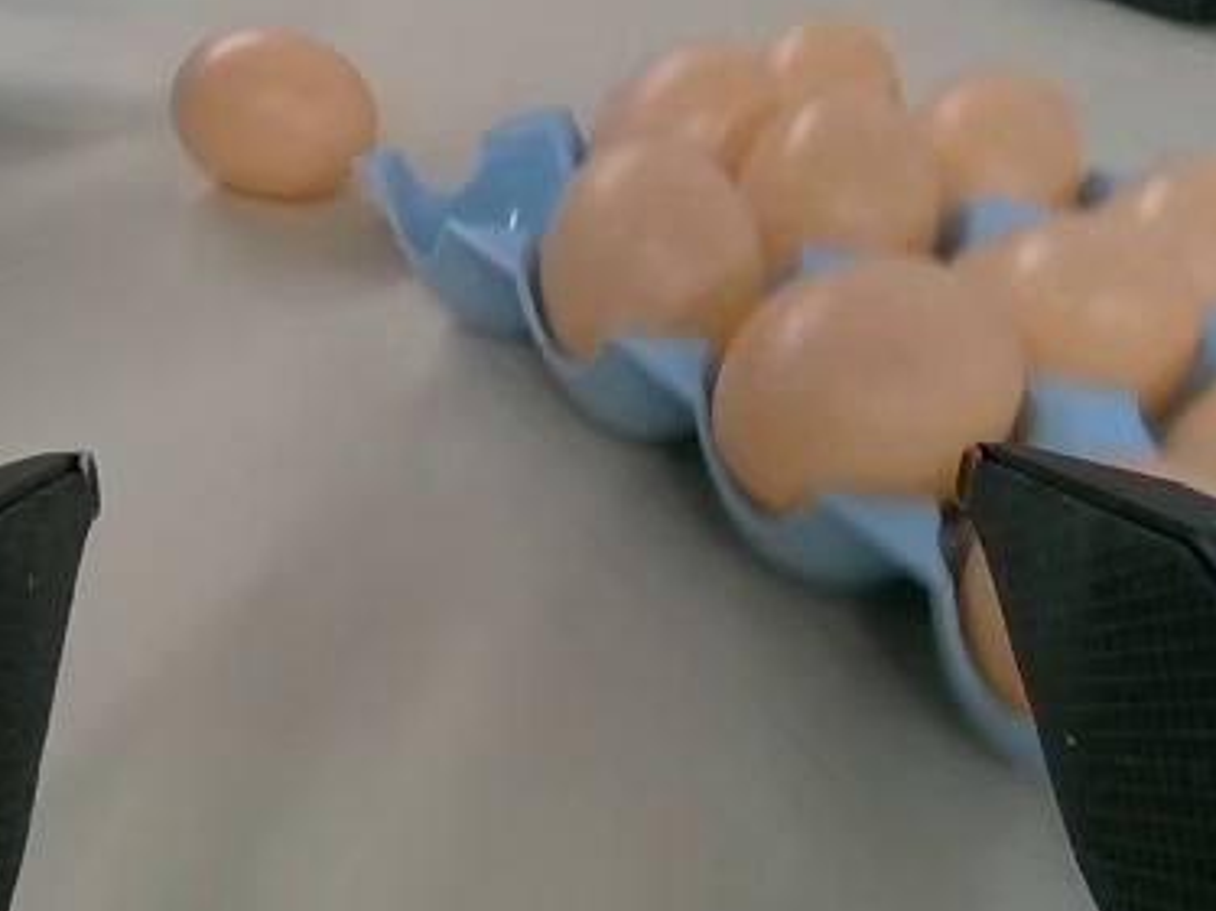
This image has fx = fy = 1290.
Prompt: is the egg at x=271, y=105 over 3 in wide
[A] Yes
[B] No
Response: [B] No

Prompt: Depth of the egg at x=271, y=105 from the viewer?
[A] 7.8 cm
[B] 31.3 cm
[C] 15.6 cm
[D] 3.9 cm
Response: [B] 31.3 cm

